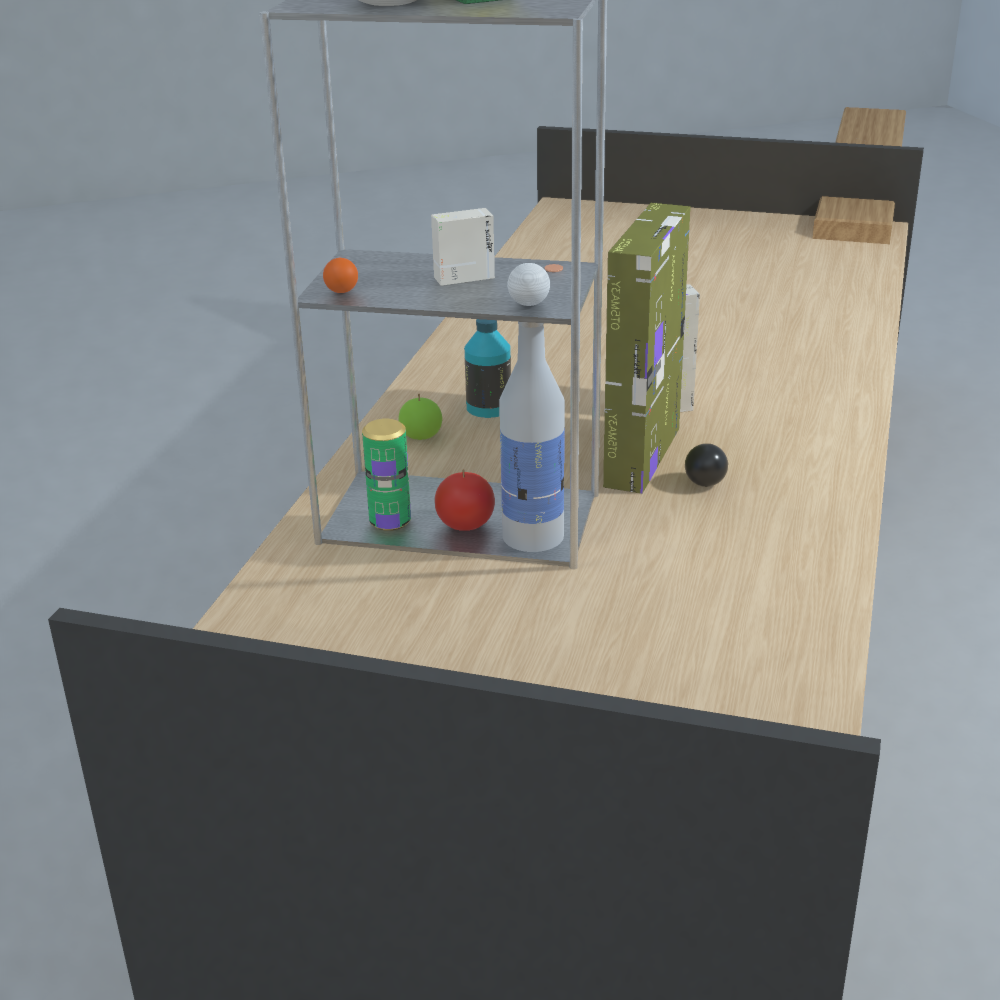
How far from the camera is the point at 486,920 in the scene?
1331mm

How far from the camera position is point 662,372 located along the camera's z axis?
1.794 meters

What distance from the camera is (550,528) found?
1.662 m

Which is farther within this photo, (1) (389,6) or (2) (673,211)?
(2) (673,211)

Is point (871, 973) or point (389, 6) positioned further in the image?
point (871, 973)

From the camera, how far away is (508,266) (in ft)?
5.363

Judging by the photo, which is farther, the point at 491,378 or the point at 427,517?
the point at 491,378

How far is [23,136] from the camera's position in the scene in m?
4.742

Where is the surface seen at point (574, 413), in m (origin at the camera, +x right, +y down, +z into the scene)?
(0.083, -0.097, 1.544)

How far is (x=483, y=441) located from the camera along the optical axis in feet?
6.354

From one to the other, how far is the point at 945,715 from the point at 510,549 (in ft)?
3.491

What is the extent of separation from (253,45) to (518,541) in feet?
12.042

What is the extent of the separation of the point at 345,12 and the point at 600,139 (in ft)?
1.087

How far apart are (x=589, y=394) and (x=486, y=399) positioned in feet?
0.561

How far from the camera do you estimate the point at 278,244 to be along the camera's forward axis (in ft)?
14.700

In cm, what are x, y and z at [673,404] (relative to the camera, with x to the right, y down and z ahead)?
(23.8, -13.1, 189.1)

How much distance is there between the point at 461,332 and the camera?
7.448ft

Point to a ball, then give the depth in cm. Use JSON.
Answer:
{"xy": [528, 284], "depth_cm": 149.6}
